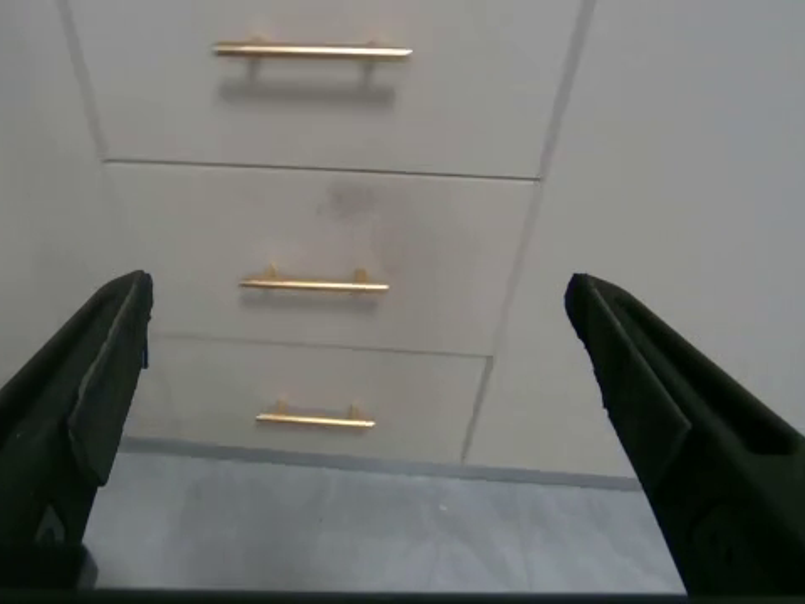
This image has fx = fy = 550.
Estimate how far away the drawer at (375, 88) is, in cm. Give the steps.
True size ≈ 39.2 cm
Opposite edges: (91, 88), (555, 88)
Apparent size = 555 - 91 = 464 px
Distance from the camera = focal length · true size / apparent size = 550 · 39.2 / 464 = 46.5 cm
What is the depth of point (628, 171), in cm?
50.0
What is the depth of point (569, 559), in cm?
73.8
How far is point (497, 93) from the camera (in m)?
0.458
